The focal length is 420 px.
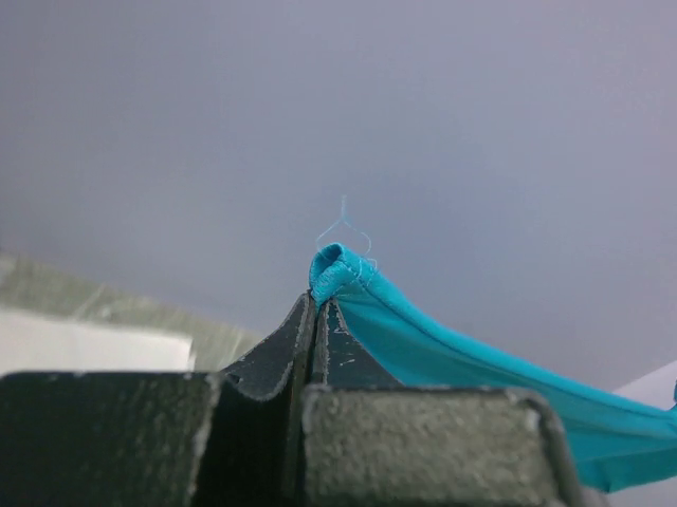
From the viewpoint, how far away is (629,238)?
2.028ft

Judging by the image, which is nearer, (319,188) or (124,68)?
(124,68)

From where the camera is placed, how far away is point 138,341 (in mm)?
593

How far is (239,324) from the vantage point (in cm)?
71.3

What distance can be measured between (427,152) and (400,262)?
0.183 m

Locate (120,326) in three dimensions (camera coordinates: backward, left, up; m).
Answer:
(-0.612, 0.323, -0.105)

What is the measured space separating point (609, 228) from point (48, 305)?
81.8 centimetres

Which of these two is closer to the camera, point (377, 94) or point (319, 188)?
point (377, 94)

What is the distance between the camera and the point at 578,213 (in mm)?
585

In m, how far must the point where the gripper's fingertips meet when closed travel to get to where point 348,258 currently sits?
0.020

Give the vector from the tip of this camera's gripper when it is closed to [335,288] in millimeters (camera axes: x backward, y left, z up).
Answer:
(-3, -5, 6)

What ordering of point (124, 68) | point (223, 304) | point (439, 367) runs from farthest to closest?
point (223, 304) → point (124, 68) → point (439, 367)

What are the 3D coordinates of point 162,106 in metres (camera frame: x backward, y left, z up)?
(-0.466, 0.198, 0.170)

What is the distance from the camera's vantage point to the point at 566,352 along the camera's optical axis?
2.627ft

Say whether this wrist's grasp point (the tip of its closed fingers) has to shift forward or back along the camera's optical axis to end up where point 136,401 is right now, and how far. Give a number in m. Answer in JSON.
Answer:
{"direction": "back", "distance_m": 0.117}

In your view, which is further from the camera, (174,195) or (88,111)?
(174,195)

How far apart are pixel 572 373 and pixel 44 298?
3.147ft

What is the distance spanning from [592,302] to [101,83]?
79.4 centimetres

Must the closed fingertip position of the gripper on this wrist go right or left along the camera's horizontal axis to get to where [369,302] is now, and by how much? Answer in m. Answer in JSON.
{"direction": "right", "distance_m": 0.018}

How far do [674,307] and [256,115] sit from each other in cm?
77.6

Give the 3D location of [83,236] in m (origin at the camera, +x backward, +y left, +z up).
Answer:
(-0.582, 0.360, 0.029)

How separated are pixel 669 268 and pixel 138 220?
82.0cm

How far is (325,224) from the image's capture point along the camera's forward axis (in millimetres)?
582

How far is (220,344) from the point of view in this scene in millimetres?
685

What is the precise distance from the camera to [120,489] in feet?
0.092

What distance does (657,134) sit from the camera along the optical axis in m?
0.511

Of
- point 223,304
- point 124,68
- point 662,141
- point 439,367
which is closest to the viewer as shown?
point 439,367
